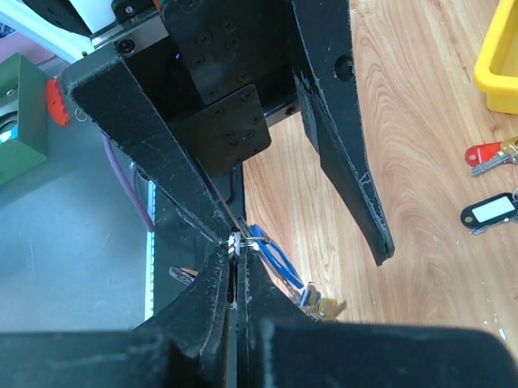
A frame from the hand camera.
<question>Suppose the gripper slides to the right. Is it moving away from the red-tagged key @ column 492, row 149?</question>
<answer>No</answer>
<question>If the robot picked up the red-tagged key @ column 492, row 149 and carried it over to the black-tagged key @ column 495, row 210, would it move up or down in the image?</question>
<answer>Down</answer>
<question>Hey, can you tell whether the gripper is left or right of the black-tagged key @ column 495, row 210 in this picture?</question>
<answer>Left</answer>
